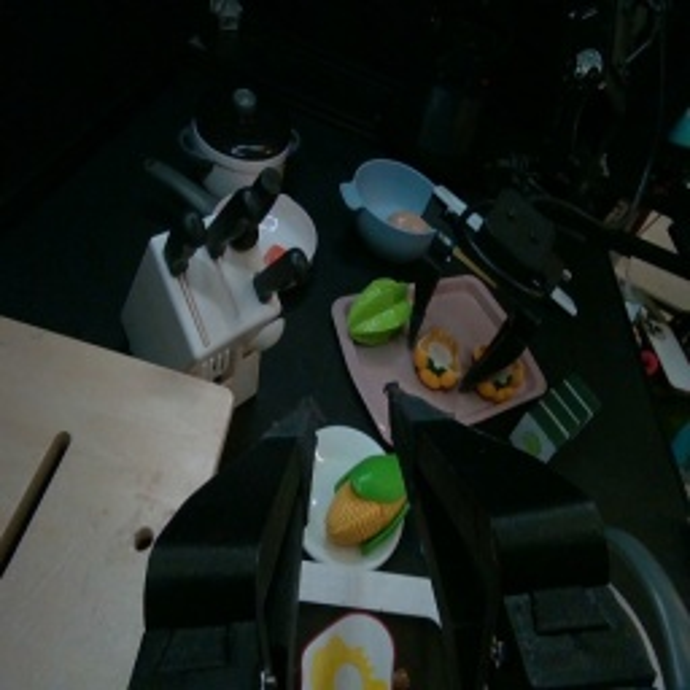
(1) Based on this photo, what's the distance between the white knife block located at (211,270) and the squash located at (437,373)? A rough figure will do. Use a full sentence.
Solution: The direct distance between the white knife block located at (211,270) and the squash located at (437,373) works out to 22 cm.
(2) Based on this photo, what's the distance between the white plate located at (349,556) and the wooden board located at (71,446)? A rough figure will do. Use a full sentence.
Solution: The direct distance between the white plate located at (349,556) and the wooden board located at (71,446) works out to 19 cm.
(3) Based on this photo, what's the distance between the point at (537,386) and the blue bowl located at (397,198)? A rough figure will do. Use a full sentence.
Solution: The direct distance between the point at (537,386) and the blue bowl located at (397,198) works out to 25 cm.
